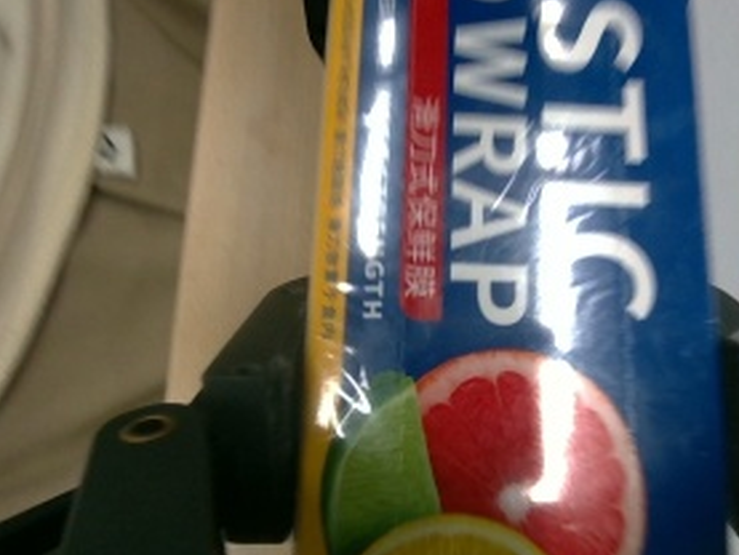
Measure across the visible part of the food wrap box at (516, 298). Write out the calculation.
Real size ≈ 5.0 cm
Opposite edges: (310, 298), (710, 298)
Apparent size = 710 − 310 = 400 px
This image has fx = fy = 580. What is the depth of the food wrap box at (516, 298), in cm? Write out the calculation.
Distance = focal length × real size / apparent size = 580 × 5.0 / 400 = 7.2 cm
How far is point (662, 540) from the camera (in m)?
0.07
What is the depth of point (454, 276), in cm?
7.0
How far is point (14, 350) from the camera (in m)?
0.17
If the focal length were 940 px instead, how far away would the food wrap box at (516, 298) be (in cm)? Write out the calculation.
Distance = focal length × real size / apparent size = 940 × 5.0 / 400 = 11.8 cm
